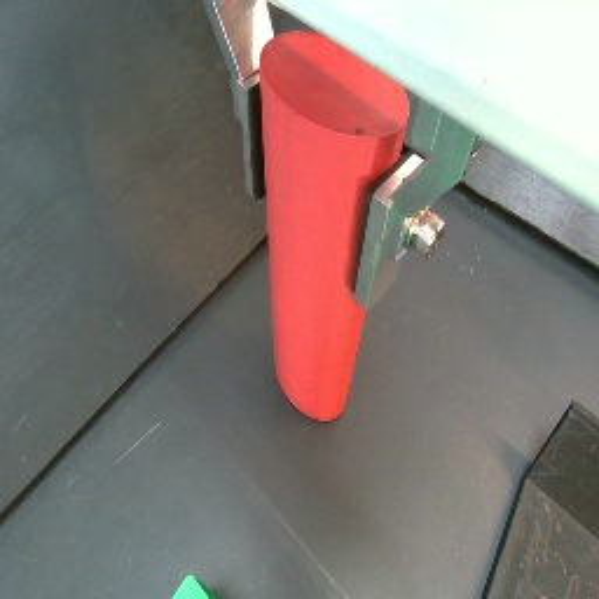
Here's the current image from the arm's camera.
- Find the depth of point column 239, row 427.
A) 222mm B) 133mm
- A
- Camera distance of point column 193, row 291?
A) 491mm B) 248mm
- B
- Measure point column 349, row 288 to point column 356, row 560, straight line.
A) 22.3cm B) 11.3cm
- B
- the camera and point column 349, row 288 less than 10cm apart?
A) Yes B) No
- B
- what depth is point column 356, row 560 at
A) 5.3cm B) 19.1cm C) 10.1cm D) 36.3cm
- B
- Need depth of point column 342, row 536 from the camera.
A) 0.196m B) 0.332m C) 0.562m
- A
